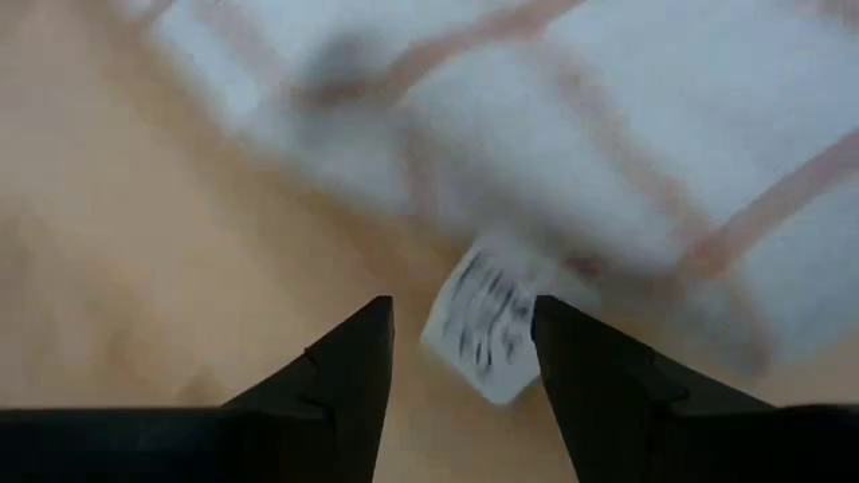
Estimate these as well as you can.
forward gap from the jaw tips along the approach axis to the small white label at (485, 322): 1.5 centimetres
